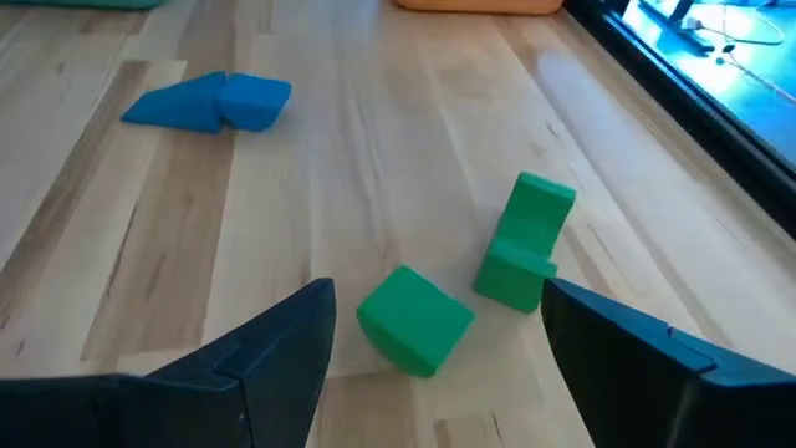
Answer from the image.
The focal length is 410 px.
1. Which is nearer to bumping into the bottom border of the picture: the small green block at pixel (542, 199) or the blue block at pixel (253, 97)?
The small green block
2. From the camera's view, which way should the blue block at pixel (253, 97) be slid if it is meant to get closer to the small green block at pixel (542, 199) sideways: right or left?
Right
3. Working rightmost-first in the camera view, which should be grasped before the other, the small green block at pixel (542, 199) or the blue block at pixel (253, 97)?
The small green block
